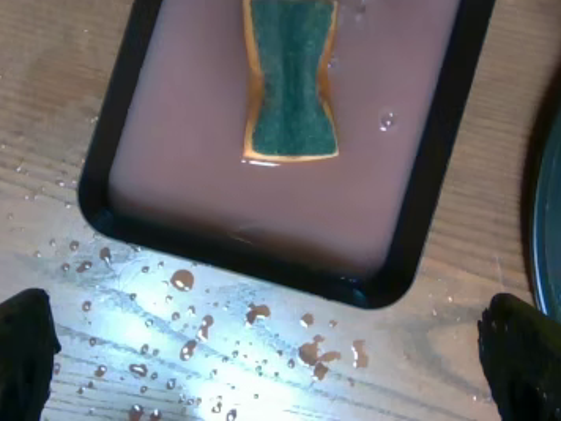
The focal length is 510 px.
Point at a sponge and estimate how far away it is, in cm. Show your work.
Position in the image: (289, 79)
Endpoints: (249, 78), (326, 78)
Span in pixels = 326 - 249 = 77 px
Physical span ≈ 4.4 cm
Distance = focal length × physical span / span in pixels = 510 × 4.4 / 77 = 29.1 cm
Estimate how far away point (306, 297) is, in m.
0.316
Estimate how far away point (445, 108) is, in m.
0.316
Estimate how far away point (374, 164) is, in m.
0.314
